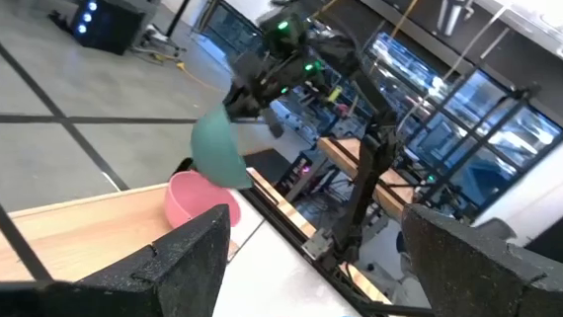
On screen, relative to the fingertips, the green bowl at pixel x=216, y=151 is higher.
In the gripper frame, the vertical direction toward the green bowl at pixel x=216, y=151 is down.
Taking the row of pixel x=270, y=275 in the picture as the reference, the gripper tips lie above it.
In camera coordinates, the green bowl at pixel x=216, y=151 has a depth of 530 millimeters.
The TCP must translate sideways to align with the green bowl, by 131 millimeters left.
